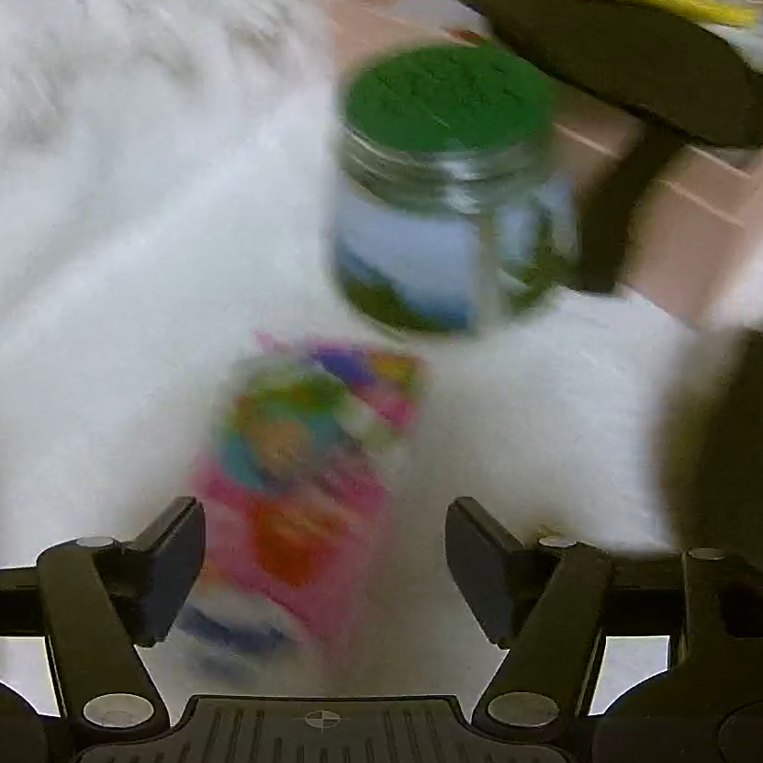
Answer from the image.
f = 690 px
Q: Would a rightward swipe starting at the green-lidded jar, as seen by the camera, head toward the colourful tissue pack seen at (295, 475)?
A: no
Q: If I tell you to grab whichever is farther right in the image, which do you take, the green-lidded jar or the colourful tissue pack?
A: the green-lidded jar
